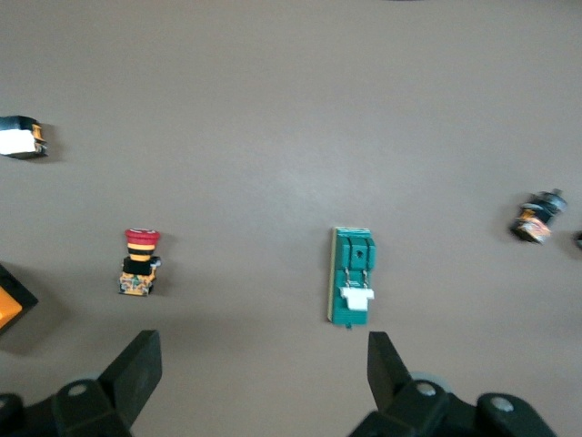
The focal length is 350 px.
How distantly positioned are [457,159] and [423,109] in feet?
0.269

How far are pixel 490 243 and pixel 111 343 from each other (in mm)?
506

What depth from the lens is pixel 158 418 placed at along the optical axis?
42.8cm

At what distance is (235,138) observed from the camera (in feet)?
1.436

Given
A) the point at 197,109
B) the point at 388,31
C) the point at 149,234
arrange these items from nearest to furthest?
the point at 149,234
the point at 197,109
the point at 388,31

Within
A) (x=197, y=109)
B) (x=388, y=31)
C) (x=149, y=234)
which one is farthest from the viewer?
(x=388, y=31)

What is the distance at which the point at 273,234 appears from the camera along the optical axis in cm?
44.4

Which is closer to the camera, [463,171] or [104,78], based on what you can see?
[104,78]

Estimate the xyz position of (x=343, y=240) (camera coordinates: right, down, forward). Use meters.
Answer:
(0.059, 0.022, 0.420)

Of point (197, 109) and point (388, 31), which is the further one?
point (388, 31)

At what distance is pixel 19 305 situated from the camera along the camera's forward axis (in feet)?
1.251

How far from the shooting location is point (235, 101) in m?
0.437

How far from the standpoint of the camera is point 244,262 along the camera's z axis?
440mm

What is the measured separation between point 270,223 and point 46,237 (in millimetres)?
264

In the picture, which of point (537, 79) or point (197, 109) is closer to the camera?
point (197, 109)

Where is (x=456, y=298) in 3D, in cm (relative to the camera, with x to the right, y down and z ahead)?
(22.0, 10.2, 47.3)

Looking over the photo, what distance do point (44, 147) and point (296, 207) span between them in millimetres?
304

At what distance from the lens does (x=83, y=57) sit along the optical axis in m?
0.415

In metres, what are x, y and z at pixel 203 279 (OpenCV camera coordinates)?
(-0.112, 0.070, 0.434)

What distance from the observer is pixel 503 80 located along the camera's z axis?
18.91 inches

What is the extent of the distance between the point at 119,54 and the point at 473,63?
0.457 m

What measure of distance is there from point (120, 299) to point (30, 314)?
4.02 inches

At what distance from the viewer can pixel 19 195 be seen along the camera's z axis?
40.8cm
